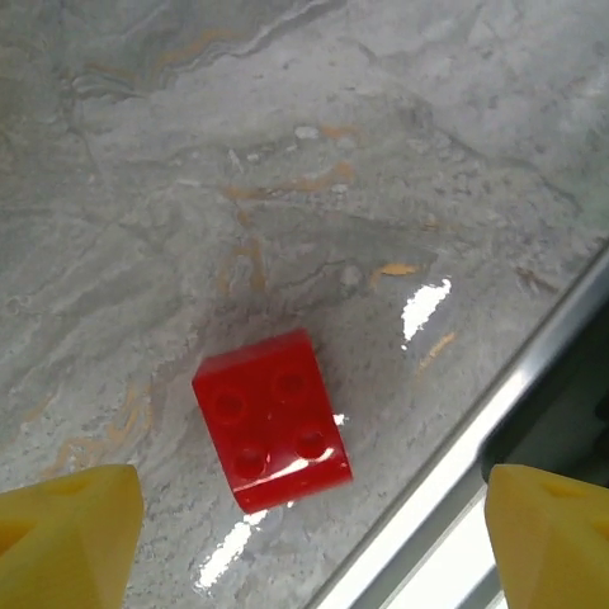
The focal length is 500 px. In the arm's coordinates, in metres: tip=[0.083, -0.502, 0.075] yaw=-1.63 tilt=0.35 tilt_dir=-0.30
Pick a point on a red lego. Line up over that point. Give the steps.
Red lego: at (272, 419)
Spot straight below the gripper: (300, 428)
Gap right in the picture ≈ -0.007 m
Gap up in the picture ≈ 0.003 m
Picture right, in the arm's axes = (cos(yaw), sin(yaw)) = (cos(-1.63), sin(-1.63)) = (-0.059, -0.998)
Picture up, in the arm's axes = (-sin(yaw), cos(yaw)) = (0.998, -0.059)
Move = gap right × picture right + gap up × picture up = -0.007 × (-0.059, -0.998) + 0.003 × (0.998, -0.059) = (0.003, 0.007) m
Goal = tip + move = (0.083, -0.502) + (0.003, 0.007) = (0.086, -0.495) m
Distance to move = √(0.003² + 0.007²) = 0.008 m
Lined up to begin with (within 0.02 m)? 0.008 < 0.02, so yes
